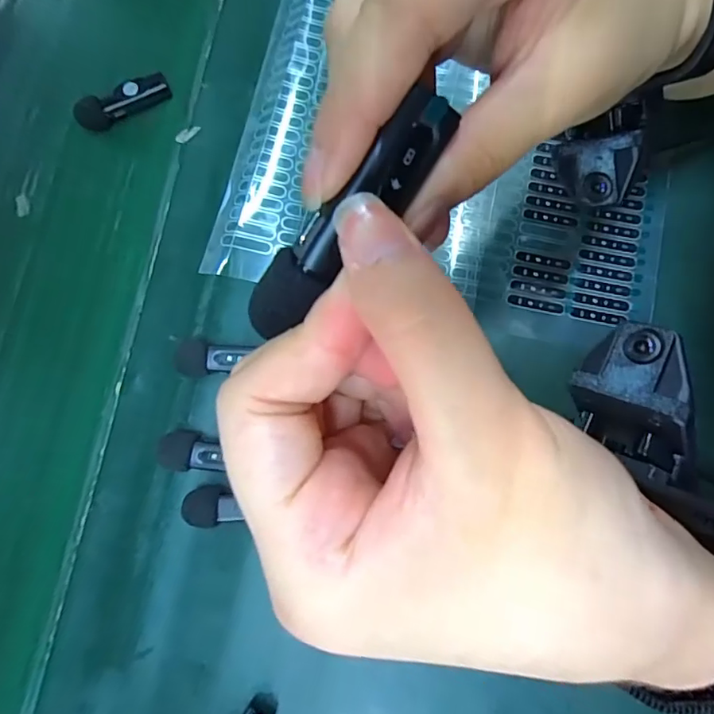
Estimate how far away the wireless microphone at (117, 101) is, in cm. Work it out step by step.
Edges: (76, 121), (169, 85)
Actual size across the view ≈ 6.7 cm
Size in pixels = √((169 - 76)² + (121 - 85)²) = 100 px
Focal length ≈ 510 px
Distance = focal length × actual size / size in pixels = 510 × 6.7 / 100 = 34.2 cm
